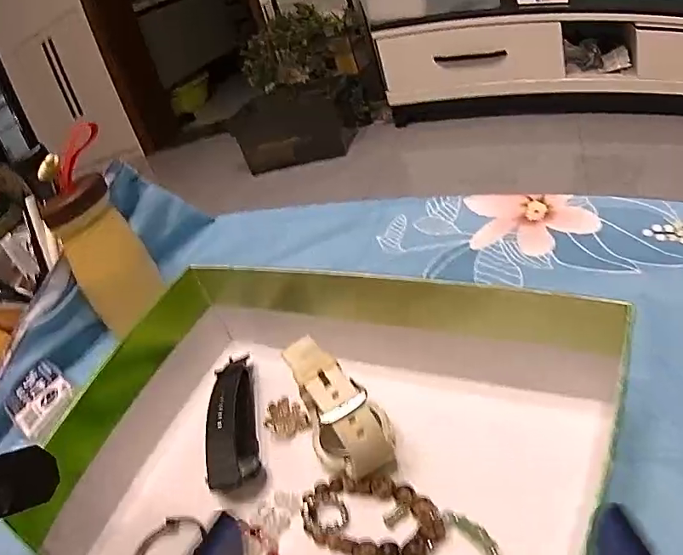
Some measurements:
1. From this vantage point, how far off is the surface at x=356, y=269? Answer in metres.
0.412
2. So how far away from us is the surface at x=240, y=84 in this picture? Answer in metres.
3.290
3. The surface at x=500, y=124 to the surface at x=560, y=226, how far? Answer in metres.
1.402
